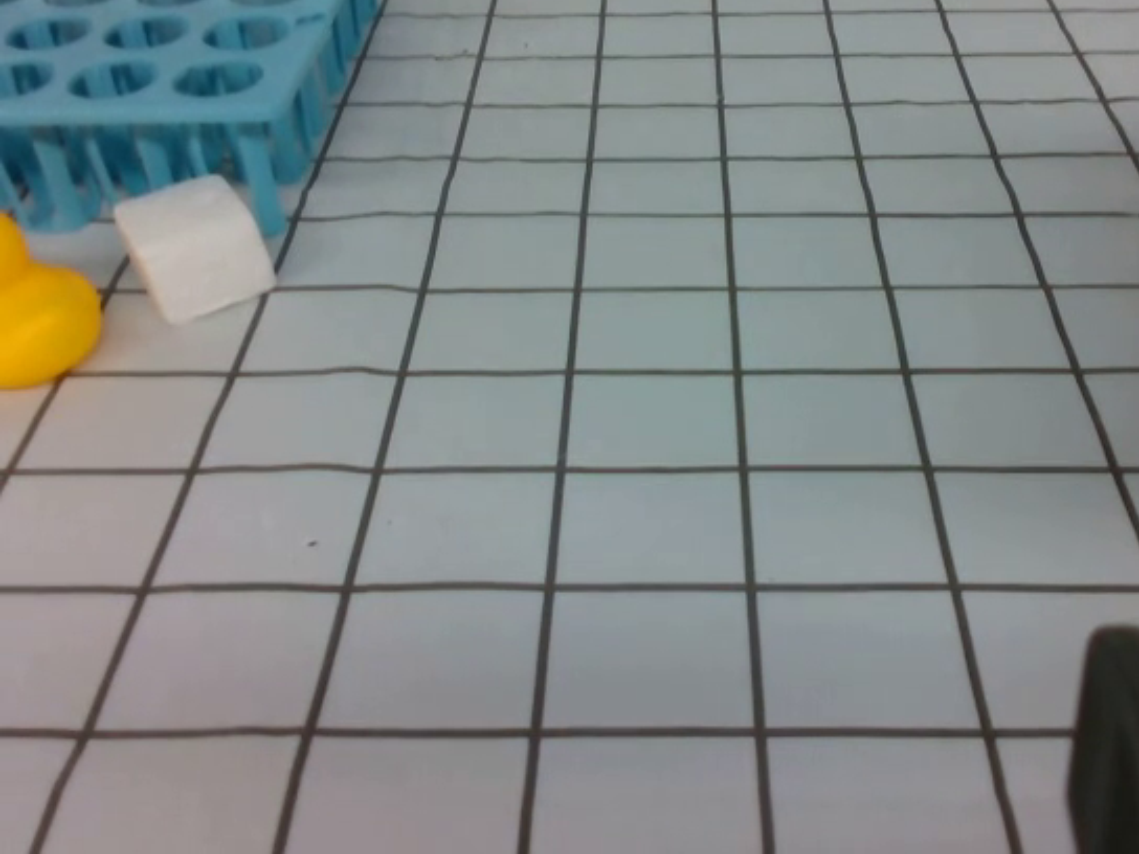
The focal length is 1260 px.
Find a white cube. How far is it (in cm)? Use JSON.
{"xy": [197, 252], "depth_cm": 35.5}
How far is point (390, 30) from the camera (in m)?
0.497
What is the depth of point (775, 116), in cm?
46.0
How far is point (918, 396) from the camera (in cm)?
35.0
